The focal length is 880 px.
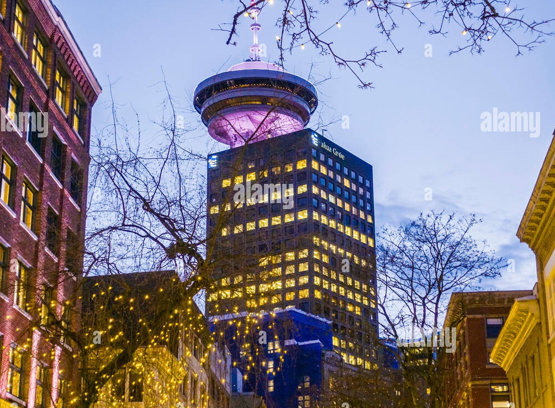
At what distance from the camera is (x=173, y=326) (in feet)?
64.4

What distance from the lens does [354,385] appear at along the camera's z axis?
126ft

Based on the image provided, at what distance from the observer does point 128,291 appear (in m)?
18.5

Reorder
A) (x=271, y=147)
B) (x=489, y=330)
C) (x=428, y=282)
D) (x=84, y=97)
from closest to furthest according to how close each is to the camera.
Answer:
(x=271, y=147), (x=428, y=282), (x=84, y=97), (x=489, y=330)

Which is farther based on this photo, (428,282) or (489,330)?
(489,330)

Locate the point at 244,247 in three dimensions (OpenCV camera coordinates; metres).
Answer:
(-0.71, 0.94, 19.35)

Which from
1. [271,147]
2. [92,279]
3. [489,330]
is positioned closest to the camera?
[271,147]

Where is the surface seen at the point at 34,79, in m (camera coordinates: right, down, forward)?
(-10.69, -5.49, 38.85)

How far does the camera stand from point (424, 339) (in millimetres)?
32504

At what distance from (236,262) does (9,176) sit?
20.4 meters

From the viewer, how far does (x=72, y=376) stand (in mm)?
42016

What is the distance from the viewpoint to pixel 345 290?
1531 inches

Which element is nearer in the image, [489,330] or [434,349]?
[434,349]

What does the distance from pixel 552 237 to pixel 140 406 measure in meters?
25.5

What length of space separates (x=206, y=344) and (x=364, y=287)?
1865 cm

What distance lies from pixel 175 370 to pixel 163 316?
433cm

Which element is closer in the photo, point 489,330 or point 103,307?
point 103,307

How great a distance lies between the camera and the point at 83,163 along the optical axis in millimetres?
45923

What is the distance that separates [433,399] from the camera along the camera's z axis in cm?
3060

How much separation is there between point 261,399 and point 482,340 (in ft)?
125

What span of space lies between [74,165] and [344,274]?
17.0m

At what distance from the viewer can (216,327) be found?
66.5ft

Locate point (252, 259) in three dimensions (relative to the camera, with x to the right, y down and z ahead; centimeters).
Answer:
(-56, 123, 1961)
